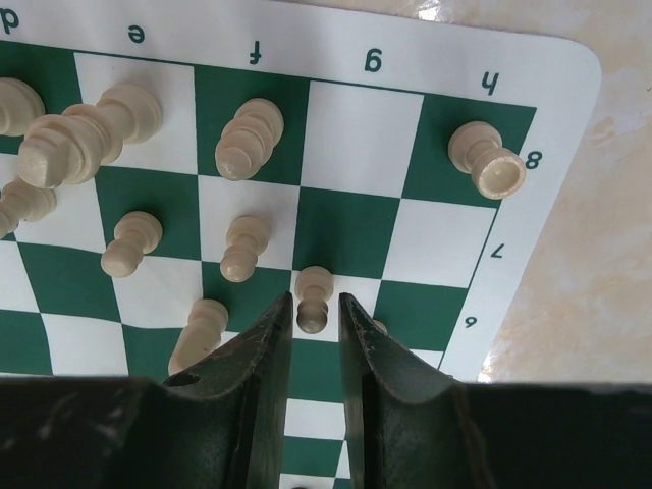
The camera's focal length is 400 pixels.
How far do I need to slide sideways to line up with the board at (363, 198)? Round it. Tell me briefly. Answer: Looks like 2 centimeters to the right.
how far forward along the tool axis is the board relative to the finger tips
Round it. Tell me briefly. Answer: Around 3 centimeters to go.
